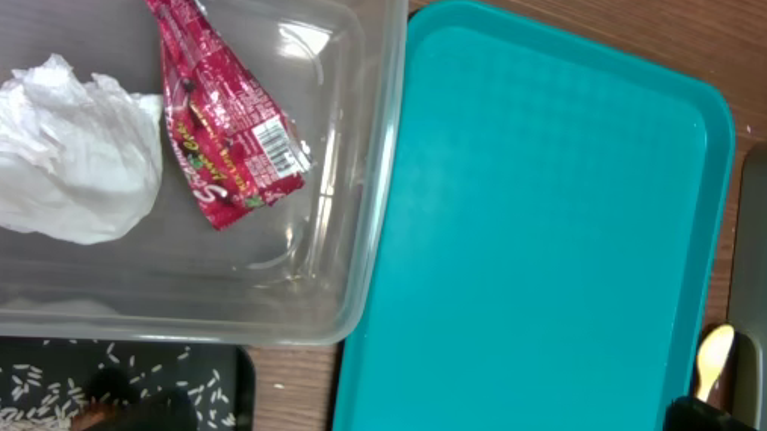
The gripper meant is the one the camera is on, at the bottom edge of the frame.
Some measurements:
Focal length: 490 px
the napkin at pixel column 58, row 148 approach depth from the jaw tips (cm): 16.1
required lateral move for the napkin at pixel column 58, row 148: left
